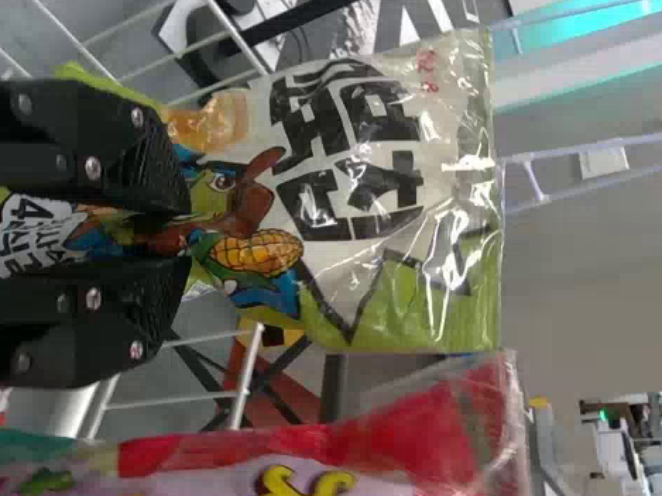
The difference in camera distance, the surface at x=555, y=240 minus the surface at x=428, y=317, is 120 centimetres.
From the lens, the surface at x=640, y=19 is about 22 centimetres away.
The estimated distance from the surface at x=349, y=117 to the surface at x=597, y=196 is 129 centimetres.
As far as I can tell, the surface at x=597, y=196 is 130 centimetres from the camera.
The surface at x=407, y=326 is at a depth of 15 centimetres.
